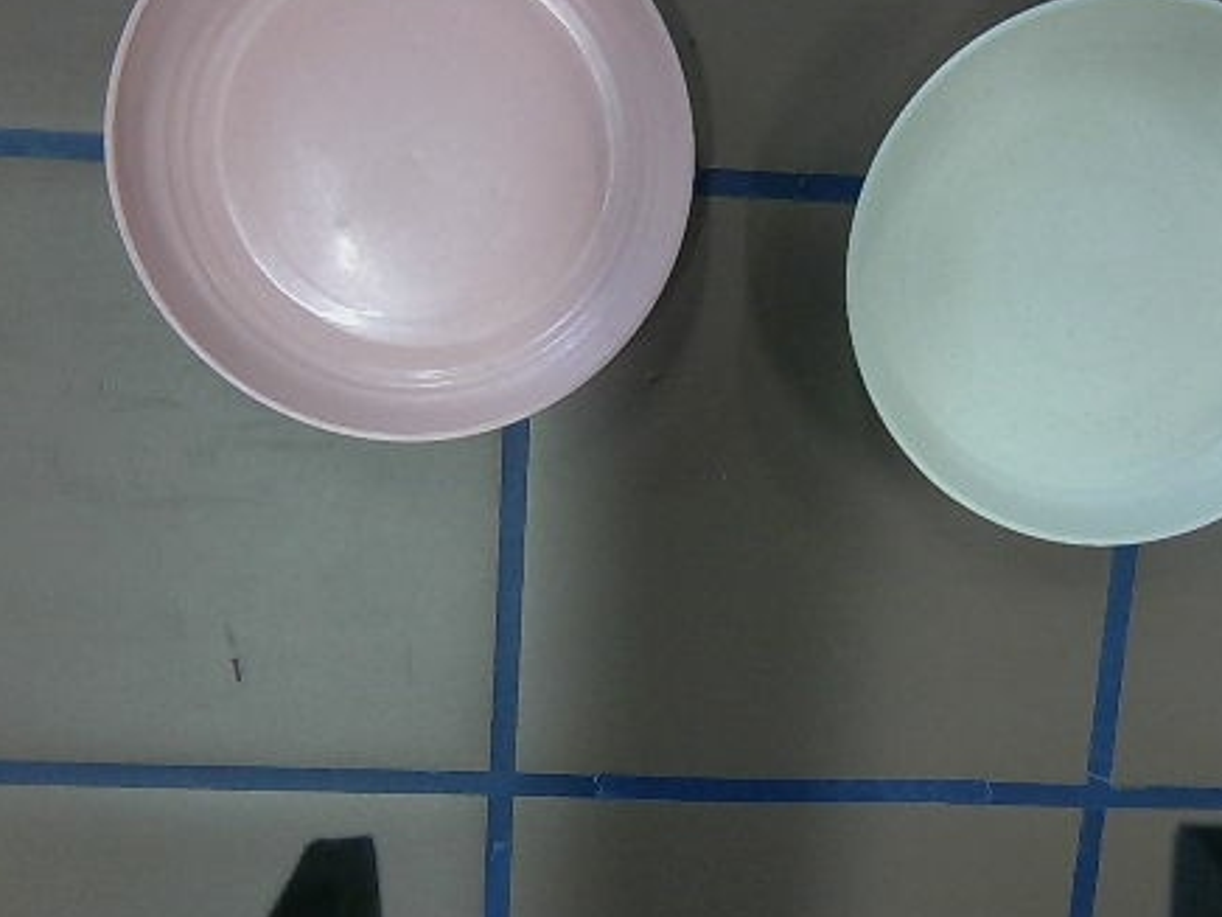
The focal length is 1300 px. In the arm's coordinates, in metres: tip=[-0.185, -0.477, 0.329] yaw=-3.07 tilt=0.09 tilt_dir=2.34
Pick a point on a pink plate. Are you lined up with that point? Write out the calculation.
Pink plate: pixel (399, 150)
Where the gripper would land: (648, 391)
Offset right in the image ≈ -0.091 m
Offset up in the image ≈ 0.092 m
Image right, in the arm's axes = (cos(yaw), sin(yaw)) = (cos(-3.07), sin(-3.07)) = (-0.997, -0.072)
Image up, in the arm's axes = (-sin(yaw), cos(yaw)) = (0.072, -0.997)
Move = offset right * image right + offset up * image up = -0.091 * (-0.997, -0.072) + 0.092 * (0.072, -0.997) = (0.097, -0.085) m
Goal = tip + move = (-0.185, -0.477) + (0.097, -0.085) = (-0.088, -0.562) m
Length of the move = sqrt(0.097^2 + (-0.085)^2) = 0.129 m
Lined up (within 0.02 m)? 0.129 >= 0.02, so no
